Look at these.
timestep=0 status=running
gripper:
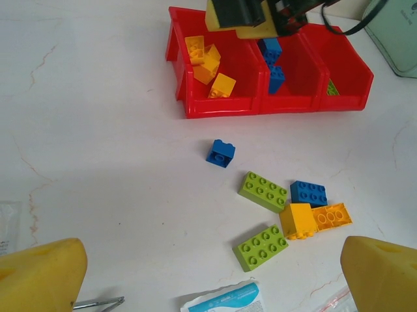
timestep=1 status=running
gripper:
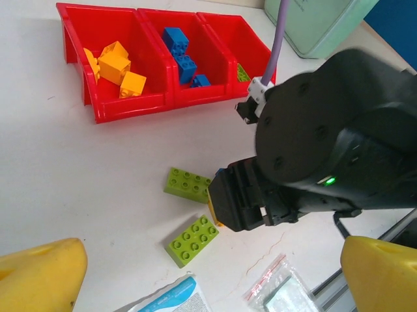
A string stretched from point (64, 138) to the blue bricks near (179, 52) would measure 24 cm.
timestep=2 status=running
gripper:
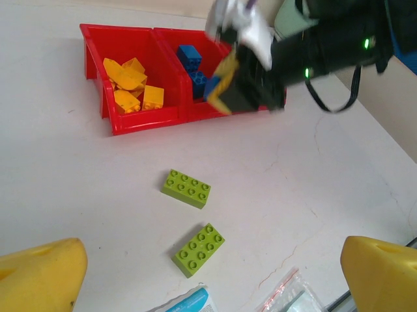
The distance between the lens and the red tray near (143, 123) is 38 cm.
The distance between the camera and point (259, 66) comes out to 28 cm.
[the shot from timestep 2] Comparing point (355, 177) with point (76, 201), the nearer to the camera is point (76, 201).
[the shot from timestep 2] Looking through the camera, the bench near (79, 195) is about 32 cm away.
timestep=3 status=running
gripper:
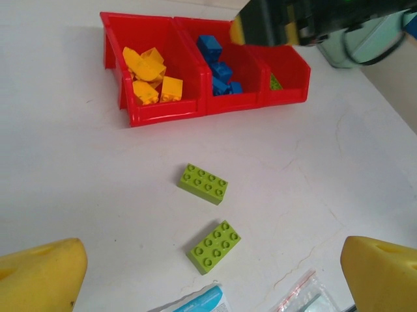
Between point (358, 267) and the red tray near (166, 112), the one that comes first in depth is point (358, 267).
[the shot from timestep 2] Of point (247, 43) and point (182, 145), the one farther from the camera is point (182, 145).
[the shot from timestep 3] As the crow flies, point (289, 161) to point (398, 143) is 35 cm.
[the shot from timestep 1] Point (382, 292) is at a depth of 7 cm.
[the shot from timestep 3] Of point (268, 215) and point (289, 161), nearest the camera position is point (268, 215).
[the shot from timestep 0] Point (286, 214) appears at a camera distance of 35 cm.
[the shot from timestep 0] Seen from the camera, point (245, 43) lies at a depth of 41 cm.
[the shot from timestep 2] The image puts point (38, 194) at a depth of 30 cm.
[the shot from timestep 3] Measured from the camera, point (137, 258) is 29 cm away.
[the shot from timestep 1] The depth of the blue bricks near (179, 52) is 45 cm.
